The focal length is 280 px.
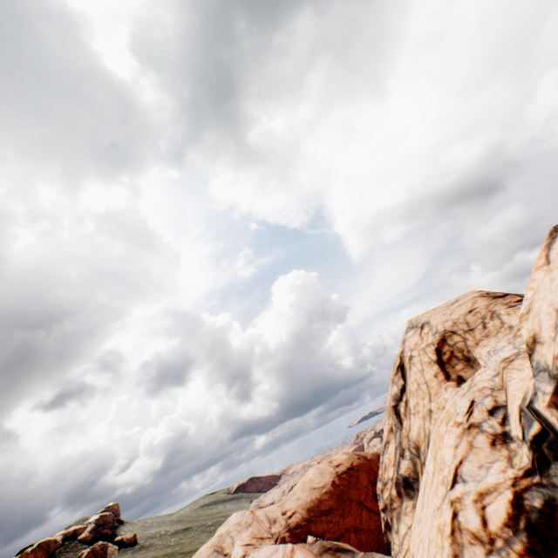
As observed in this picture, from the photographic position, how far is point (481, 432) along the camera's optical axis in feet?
29.7

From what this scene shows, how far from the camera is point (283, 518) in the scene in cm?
2053

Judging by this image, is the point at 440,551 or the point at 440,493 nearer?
the point at 440,551

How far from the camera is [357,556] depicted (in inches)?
503

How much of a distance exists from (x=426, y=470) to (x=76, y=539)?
107 metres

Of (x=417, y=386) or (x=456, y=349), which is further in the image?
(x=417, y=386)

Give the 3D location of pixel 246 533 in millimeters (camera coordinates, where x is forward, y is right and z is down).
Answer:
(19781, -2318, 18019)

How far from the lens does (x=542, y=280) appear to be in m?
6.39

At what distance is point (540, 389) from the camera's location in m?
6.61

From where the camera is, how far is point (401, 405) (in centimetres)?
1636

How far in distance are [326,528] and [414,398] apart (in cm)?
1195

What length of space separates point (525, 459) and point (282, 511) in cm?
1990

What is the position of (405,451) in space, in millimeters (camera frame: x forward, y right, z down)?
(14867, 6760, 9176)

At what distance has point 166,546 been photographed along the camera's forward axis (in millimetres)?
72938

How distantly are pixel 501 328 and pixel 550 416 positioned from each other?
5762mm

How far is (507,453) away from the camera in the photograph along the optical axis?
812cm

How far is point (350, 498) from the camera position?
66.5ft

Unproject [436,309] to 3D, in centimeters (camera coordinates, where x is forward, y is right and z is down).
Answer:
(1652, 932, 178)

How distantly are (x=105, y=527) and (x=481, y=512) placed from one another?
110949mm

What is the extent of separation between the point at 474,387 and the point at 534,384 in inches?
170

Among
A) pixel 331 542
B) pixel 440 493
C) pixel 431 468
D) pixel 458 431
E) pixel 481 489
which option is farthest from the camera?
pixel 331 542

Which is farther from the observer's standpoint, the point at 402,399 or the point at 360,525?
the point at 360,525

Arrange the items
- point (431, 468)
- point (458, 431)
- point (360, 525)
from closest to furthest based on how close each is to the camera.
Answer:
point (458, 431)
point (431, 468)
point (360, 525)
